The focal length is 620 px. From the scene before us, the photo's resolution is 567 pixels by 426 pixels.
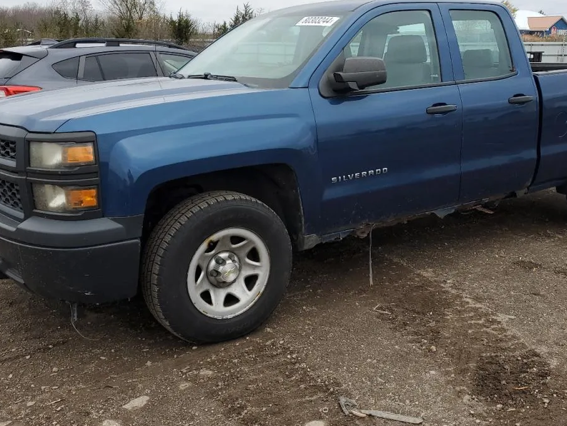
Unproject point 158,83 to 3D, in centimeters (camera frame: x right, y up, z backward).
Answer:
(-79, 83, -399)

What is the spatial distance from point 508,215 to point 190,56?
4.41 m

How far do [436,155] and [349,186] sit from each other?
0.73 meters

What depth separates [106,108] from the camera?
3.15 meters

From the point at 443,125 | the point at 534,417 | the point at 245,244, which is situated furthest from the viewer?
the point at 443,125

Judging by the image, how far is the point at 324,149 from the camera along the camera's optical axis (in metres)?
3.59

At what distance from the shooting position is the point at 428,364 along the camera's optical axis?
3.20 meters

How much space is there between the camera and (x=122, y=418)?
286cm

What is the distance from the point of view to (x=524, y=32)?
56.1 meters

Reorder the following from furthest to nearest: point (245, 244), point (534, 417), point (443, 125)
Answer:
point (443, 125) → point (245, 244) → point (534, 417)

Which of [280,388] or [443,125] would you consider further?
[443,125]

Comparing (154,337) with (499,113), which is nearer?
(154,337)

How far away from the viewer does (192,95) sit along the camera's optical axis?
3412 millimetres

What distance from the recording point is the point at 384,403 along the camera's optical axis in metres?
2.87

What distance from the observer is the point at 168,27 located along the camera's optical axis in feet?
92.4

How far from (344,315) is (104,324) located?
1434mm

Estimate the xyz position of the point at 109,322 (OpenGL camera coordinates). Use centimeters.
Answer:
(-104, -65, -385)

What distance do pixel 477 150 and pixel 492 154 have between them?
0.53ft

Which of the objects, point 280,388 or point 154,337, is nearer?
point 280,388

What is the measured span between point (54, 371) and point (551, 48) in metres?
36.0

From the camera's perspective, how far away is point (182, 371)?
324 centimetres

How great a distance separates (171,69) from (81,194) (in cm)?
502

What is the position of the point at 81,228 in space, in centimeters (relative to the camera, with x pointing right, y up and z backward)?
(-95, -7, -301)
